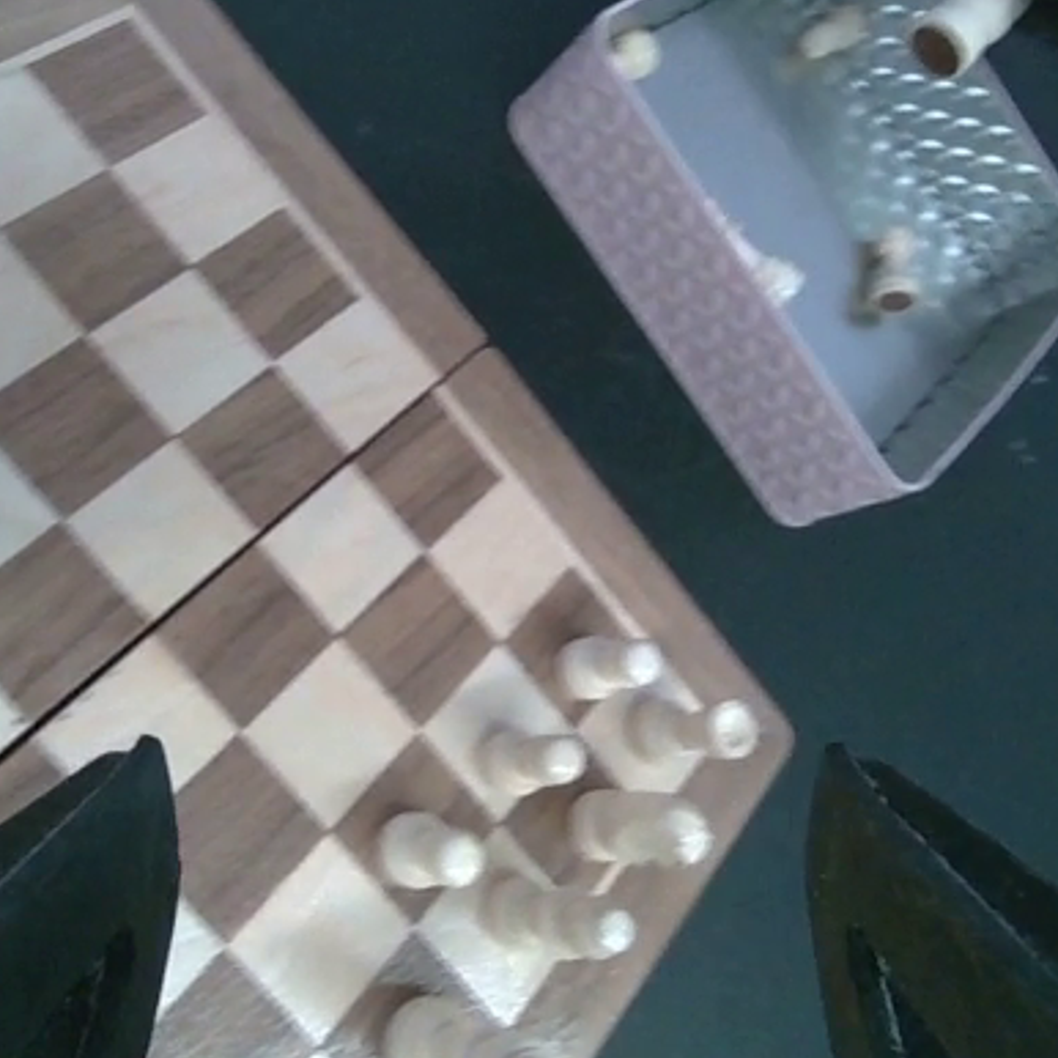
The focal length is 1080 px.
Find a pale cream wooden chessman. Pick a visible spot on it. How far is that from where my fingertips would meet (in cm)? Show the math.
Where the fingertips would meet: at (497, 814), depth ~ 9.6 cm
Pale cream wooden chessman: at (568, 922), depth ~ 22.0 cm
Ahead = object depth - fingertip depth = 22.0 - 9.6 = 12.4 cm
Right of the fingertips ~ 1.6 cm
Down from the fingertips ~ 6.6 cm
Distance = sqrt(ahead**2 + right**2 + down**2) = sqrt(12.4**2 + 1.6**2 + 6.6**2) = 14.1 cm
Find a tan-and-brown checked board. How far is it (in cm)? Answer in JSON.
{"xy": [56, 423], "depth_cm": 22.9}
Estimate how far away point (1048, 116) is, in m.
0.515
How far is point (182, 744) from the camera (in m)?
0.223
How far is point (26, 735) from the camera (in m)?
0.210
